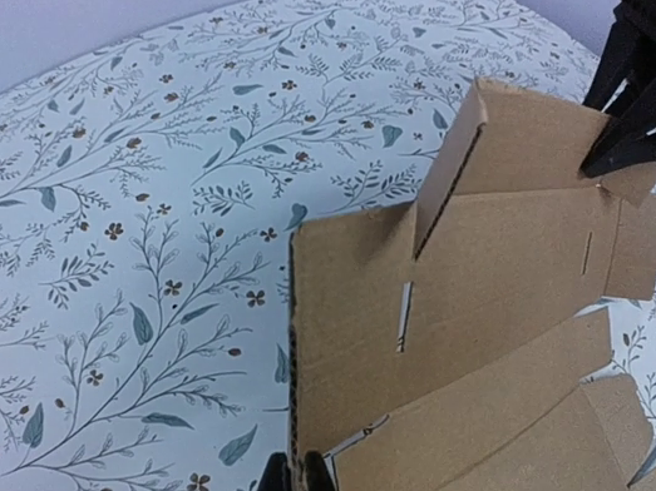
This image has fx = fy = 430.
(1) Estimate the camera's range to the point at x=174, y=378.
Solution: Maybe 26.0 centimeters.
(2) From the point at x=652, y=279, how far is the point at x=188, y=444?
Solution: Looks like 37.6 centimeters.
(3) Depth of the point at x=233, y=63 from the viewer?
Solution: Around 45.4 centimeters.
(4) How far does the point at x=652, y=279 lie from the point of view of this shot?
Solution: The camera is 28.9 centimeters from the point at x=652, y=279.
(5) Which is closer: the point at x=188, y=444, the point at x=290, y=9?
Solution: The nearer one is the point at x=188, y=444.
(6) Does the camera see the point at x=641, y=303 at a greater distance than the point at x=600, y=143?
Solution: Yes.
